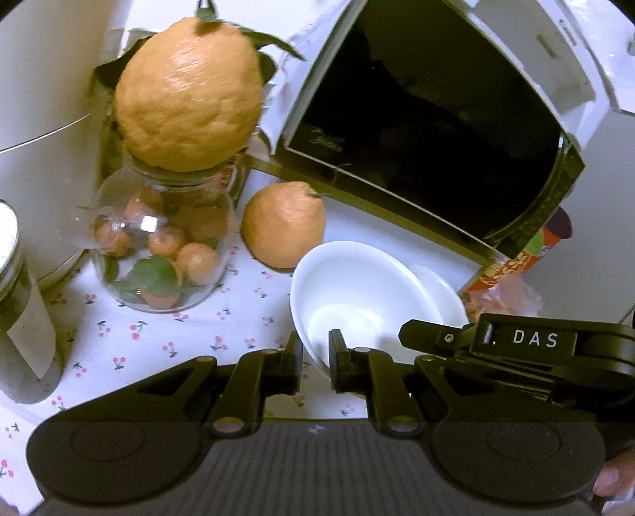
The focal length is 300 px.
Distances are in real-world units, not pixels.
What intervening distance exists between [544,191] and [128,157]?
0.495 metres

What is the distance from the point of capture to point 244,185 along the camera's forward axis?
1.211 ft

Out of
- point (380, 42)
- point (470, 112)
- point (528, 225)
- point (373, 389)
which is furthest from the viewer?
point (528, 225)

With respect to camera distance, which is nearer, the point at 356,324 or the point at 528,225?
the point at 356,324

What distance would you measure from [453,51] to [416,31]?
4.8 centimetres

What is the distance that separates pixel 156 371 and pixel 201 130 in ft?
0.564

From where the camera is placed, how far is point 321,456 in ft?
0.164

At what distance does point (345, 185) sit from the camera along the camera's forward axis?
0.402 metres

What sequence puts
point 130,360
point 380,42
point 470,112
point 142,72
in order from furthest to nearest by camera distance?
point 470,112, point 380,42, point 130,360, point 142,72

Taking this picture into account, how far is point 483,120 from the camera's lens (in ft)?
0.914

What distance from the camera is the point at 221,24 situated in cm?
11.7

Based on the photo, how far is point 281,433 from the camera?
5.7 cm

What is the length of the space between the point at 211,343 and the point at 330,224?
258 mm

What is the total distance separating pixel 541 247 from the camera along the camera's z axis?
0.474m

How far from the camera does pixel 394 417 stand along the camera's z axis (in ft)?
0.206

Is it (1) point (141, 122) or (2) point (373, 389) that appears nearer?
(2) point (373, 389)

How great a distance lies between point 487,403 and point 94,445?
9.5 centimetres

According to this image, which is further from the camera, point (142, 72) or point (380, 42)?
point (380, 42)

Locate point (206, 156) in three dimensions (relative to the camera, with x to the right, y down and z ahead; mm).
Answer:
(-61, -64, 150)

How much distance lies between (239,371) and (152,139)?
0.415ft

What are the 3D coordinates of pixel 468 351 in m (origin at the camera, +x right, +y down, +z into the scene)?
(0.072, 0.038, 0.121)

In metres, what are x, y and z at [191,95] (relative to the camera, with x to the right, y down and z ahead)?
(-0.061, -0.086, 0.118)

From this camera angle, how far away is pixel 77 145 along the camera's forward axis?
0.463ft
